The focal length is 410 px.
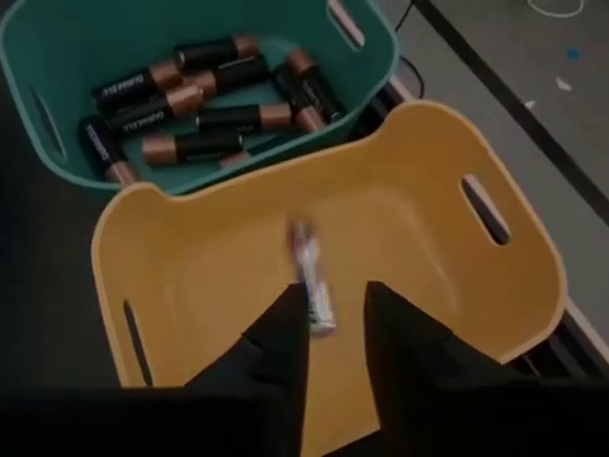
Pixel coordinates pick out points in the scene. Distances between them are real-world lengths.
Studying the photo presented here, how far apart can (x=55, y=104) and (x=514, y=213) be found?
20.3 cm

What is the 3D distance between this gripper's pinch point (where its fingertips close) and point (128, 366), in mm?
65

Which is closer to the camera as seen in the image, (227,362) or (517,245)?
(227,362)

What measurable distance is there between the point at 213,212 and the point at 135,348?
0.218ft

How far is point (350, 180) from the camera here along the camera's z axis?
0.690ft

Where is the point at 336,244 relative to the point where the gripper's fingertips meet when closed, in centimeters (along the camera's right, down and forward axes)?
(1.0, -1.1, 9.8)

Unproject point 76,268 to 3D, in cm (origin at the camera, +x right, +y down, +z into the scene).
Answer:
(-10.7, 1.9, 18.8)

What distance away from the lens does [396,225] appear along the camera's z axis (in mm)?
214

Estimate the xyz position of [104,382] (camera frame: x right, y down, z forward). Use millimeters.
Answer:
(-85, 66, 171)

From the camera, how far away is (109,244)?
0.14 metres

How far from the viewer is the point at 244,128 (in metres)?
0.22

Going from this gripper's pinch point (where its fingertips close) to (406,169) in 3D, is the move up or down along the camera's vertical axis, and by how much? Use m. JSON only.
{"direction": "up", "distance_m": 0.048}

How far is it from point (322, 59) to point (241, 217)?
0.11 m

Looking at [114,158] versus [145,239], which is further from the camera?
[114,158]

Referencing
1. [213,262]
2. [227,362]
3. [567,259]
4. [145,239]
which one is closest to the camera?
[227,362]

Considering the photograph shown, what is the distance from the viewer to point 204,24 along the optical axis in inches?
8.81

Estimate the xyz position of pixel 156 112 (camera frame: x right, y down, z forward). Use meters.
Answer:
(-0.077, -0.061, 0.213)

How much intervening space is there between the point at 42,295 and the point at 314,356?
126 mm

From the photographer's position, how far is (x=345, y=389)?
17.8 centimetres

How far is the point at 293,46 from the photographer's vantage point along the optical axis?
0.808ft

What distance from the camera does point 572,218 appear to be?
47.92 inches

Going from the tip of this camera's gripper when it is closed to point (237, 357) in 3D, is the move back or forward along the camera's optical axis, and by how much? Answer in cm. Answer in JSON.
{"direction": "back", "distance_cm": 4.3}

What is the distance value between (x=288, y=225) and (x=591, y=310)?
120.3 cm

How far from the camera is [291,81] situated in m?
0.23

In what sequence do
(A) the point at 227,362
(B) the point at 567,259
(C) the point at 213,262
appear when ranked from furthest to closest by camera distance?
1. (B) the point at 567,259
2. (C) the point at 213,262
3. (A) the point at 227,362

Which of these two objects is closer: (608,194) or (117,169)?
(117,169)

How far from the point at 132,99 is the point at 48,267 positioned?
9.7cm
